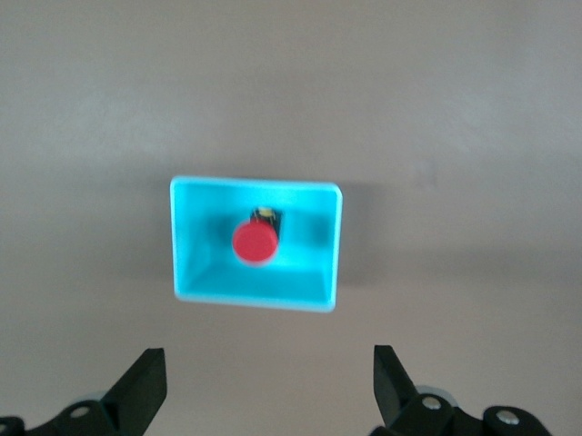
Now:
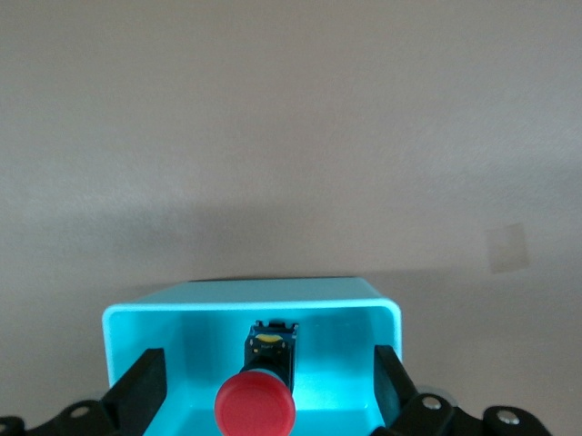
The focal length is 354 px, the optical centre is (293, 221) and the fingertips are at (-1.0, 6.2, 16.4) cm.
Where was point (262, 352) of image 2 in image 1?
[261, 219]
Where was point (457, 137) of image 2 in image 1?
[400, 97]
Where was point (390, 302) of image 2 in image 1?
[337, 188]
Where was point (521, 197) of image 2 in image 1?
[437, 141]
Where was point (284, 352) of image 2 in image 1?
[274, 222]
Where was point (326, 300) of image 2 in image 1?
[300, 185]
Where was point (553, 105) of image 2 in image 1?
[463, 81]
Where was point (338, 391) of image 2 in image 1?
[306, 259]
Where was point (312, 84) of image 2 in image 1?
[307, 49]
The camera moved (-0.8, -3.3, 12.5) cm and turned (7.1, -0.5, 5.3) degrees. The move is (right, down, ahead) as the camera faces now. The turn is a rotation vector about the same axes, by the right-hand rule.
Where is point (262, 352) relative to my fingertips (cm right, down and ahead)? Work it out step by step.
Match in image 1: (261, 219)
Lens distortion: small
Corrected for the turn = (261, 219) rotated by (-7.1, 0.5, -5.3) degrees = (266, 266)
Shift in y = 266 - 352 = -86 px
Pixels from centre = 266 - 221 = 45 px
Depth = (focal length · move down - pixels from centre · move ahead) / shift = (354 · (-3.3) - 45 · 12.5) / (-86) = (-1168.2 - 562.5) / (-86) = -1730.7 / (-86) = 20.1 cm
Right of the camera = (x - centre x) · depth / focal length = (262 - 293) · 20.1 / 354 = -1.8 cm
Down from the camera = (y - centre y) · depth / focal length = (352 - 221) · 20.1 / 354 = 7.4 cm
Offset = (right, down, depth) - fingertips = (-1.8, 7.4, 20.1) - (-1.0, 6.2, 16.4) = (-0.8, 1.2, 3.7) cm
Between the fingers? no
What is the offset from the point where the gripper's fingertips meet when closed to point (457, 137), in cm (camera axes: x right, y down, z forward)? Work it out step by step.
Match in image 1: (400, 97)
Lens distortion: small
Corrected for the turn = (400, 97) rotated by (-7.1, 0.5, -5.3) degrees = (390, 135)
Shift in x = 390 - 457 = -67 px
Pixels from centre = 390 - 293 = 97 px
Depth = (focal length · move right - pixels from centre · move ahead) / shift = (354 · (-0.8) - 97 · 12.5) / (-67) = (-283.2 - 1212.5) / (-67) = -1495.7 / (-67) = 22.3 cm
Right of the camera = (x - centre x) · depth / focal length = (457 - 293) · 22.3 / 354 = 10.3 cm
Down from the camera = (y - centre y) · depth / focal length = (137 - 221) · 22.3 / 354 = -5.3 cm
Offset = (right, down, depth) - fingertips = (10.3, -5.3, 22.3) - (-1.0, 6.2, 16.4) = (11.3, -11.5, 5.9) cm
Between the fingers? no
